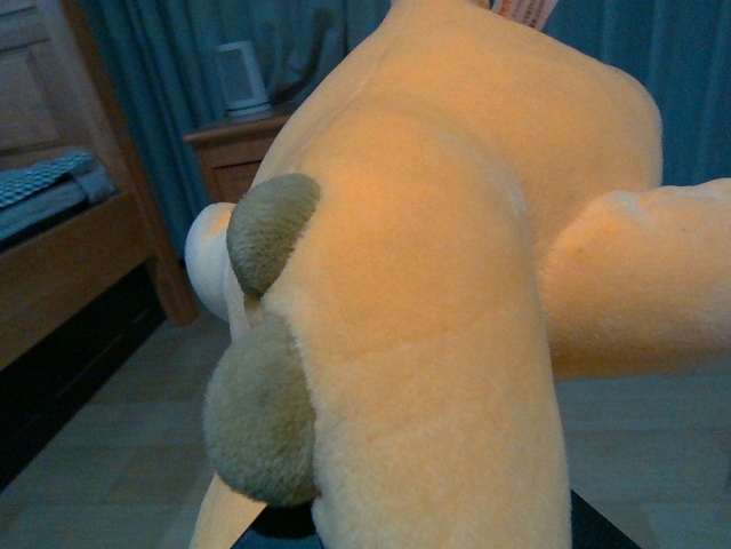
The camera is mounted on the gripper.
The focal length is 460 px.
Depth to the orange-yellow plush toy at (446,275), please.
6.4cm.

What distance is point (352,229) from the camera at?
6.4cm.

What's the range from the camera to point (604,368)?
10.4cm.

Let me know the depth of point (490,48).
11.1cm.

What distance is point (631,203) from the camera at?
10.1cm.

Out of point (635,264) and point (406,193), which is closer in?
Point (406,193).

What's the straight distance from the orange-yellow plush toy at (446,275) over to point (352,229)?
1.5cm.

